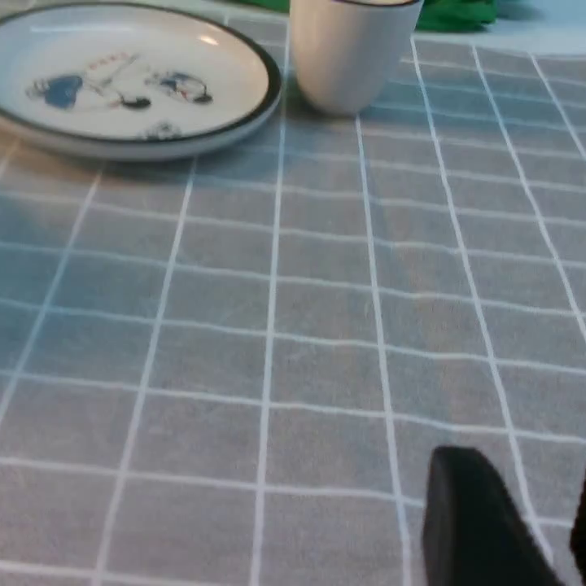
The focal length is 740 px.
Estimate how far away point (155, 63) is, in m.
0.49
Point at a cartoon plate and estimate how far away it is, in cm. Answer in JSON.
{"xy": [115, 72], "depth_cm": 47.3}
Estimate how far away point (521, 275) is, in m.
0.37
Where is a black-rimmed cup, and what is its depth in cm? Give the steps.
Pixel: (350, 56)
Opposite edges: (290, 57), (401, 57)
Apparent span = 401 − 290 = 111 px
Actual span ≈ 6.7 cm
Depth = focal length × actual span / apparent span = 740 × 6.7 / 111 = 44.7 cm
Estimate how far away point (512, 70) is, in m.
0.56
